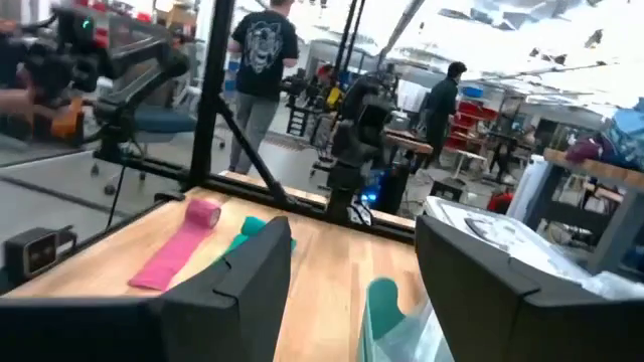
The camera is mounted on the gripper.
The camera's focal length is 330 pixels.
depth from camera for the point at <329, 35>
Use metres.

4.520 metres

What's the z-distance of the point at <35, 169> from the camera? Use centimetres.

230.0 centimetres

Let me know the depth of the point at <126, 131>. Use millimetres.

834 millimetres

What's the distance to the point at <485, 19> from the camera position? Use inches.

178.7 inches

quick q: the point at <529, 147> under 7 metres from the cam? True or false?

True

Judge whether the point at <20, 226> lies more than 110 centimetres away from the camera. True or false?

True

